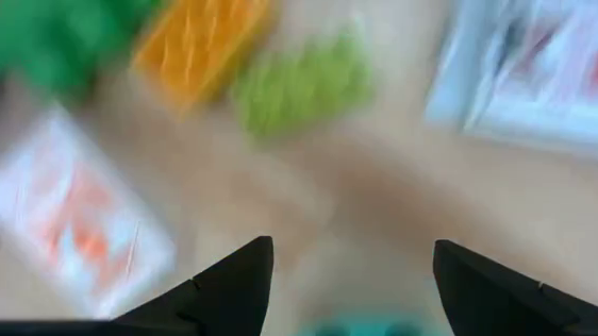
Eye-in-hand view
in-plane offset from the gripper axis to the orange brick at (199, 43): 6.3 cm to the left, 6.4 cm up
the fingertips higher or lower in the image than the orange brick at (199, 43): lower
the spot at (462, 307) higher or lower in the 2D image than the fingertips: lower
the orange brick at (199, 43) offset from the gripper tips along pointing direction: 6.6 cm
